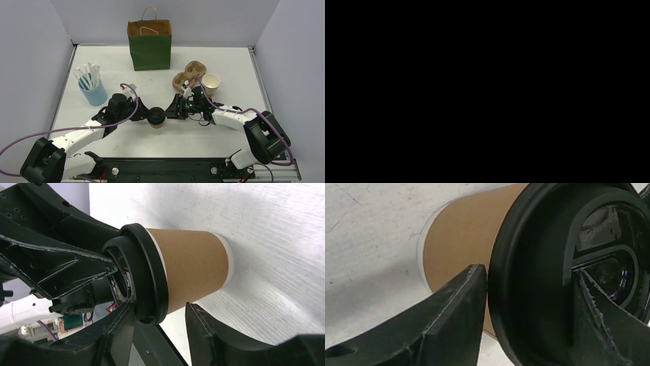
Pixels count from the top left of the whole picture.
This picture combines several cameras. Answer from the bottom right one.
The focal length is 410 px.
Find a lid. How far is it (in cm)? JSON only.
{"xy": [553, 277], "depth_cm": 13.6}
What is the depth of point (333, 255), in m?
0.191
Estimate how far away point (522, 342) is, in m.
0.145
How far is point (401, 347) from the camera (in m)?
0.075
